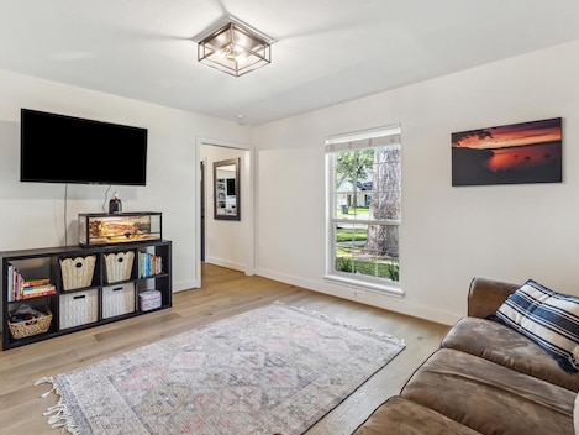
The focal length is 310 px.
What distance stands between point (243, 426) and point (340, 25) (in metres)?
2.57

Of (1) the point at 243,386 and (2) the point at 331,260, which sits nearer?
(1) the point at 243,386

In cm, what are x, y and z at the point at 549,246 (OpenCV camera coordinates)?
(212, 23, 274)

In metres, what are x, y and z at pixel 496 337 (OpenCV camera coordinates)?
(1.15, 0.67, 1.88)

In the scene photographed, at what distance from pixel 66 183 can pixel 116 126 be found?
0.78m

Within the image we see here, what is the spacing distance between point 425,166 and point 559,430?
254 cm

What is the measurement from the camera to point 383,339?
2.88 meters

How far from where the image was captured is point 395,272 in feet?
12.3

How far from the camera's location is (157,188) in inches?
154

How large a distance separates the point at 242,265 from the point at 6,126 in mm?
3636

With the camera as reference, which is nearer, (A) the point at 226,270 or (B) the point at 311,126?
(B) the point at 311,126

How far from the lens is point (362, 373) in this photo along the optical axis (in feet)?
7.57

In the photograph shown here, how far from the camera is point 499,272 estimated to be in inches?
117

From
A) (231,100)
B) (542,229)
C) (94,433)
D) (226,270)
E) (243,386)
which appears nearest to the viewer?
(94,433)

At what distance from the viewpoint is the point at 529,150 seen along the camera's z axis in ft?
9.03

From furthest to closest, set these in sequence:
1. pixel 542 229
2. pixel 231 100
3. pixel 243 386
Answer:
pixel 231 100 > pixel 542 229 > pixel 243 386

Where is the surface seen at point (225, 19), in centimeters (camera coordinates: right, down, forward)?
(-43, -132, 199)

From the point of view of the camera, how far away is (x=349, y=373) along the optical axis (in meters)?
2.30

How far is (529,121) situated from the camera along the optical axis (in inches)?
108

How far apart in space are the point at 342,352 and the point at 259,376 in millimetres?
737

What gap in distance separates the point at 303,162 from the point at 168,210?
6.39ft

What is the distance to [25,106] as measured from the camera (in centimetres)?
285

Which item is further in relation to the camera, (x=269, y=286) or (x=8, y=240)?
(x=269, y=286)
